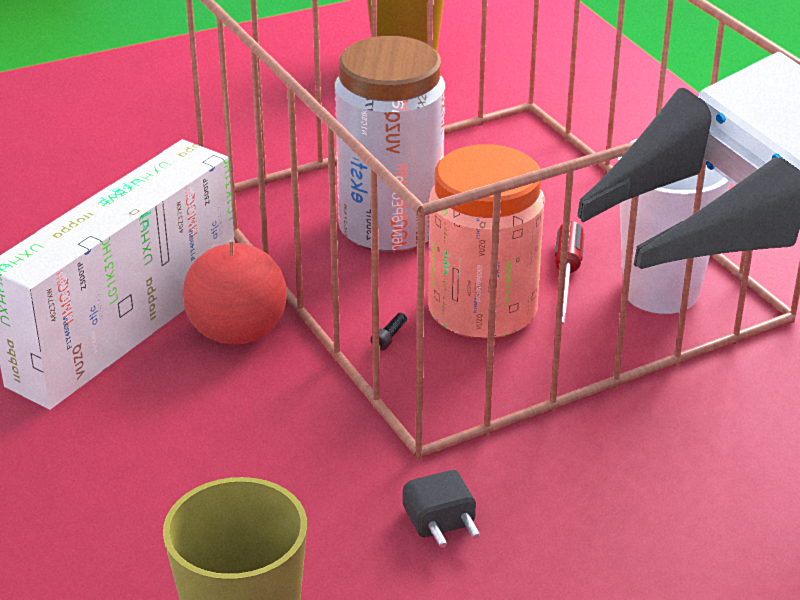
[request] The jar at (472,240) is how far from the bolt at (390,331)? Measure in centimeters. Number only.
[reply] 8.5
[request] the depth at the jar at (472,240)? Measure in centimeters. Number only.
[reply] 95.4
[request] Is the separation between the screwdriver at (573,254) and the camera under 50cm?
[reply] nope
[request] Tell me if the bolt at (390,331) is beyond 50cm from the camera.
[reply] yep
